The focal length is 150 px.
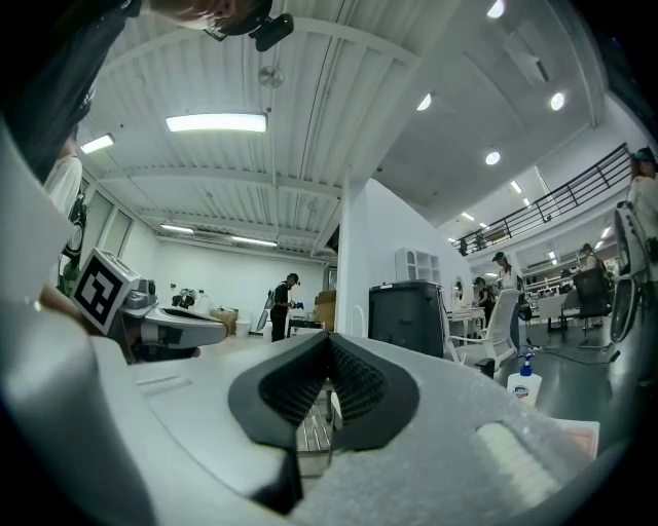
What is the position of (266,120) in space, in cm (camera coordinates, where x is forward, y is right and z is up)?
(104.2, -54.1, 120.2)

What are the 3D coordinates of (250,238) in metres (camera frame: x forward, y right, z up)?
(3.796, -2.048, 0.500)

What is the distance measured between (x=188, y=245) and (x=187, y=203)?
2.158 m

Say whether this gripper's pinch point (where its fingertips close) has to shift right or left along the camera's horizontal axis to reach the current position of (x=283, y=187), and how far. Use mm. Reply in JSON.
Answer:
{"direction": "left", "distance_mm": 648}

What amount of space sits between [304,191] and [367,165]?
97.3 centimetres

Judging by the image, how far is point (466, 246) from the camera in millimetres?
5428

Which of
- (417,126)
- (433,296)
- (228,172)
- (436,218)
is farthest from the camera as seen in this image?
(436,218)

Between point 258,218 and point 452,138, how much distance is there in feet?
19.522

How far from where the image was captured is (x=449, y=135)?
3164 mm

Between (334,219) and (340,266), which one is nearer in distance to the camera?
(340,266)

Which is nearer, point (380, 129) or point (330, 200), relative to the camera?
point (380, 129)

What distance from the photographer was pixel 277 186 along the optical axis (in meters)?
2.027

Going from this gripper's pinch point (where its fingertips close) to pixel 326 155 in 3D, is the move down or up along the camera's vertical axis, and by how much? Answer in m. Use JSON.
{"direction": "up", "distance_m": 1.327}

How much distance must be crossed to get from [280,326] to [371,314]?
1.717 metres

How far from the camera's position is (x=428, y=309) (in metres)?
1.074

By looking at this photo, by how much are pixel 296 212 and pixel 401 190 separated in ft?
16.230

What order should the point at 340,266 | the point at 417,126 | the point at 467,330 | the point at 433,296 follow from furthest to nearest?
1. the point at 417,126
2. the point at 467,330
3. the point at 340,266
4. the point at 433,296

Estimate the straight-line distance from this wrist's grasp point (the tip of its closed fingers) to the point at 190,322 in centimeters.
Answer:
16.2

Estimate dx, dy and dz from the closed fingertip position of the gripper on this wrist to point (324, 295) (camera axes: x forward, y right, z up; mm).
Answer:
(2337, -64, -546)

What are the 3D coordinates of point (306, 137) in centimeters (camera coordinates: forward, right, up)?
(149.1, -24.7, 136.8)

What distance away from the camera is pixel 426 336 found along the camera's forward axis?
1.002 metres

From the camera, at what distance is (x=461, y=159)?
12.270ft

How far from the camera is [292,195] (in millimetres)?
2500

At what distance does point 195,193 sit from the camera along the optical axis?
2.394 m

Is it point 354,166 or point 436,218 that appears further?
point 436,218

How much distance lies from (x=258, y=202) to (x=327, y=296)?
7.025 ft

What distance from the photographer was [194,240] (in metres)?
4.085
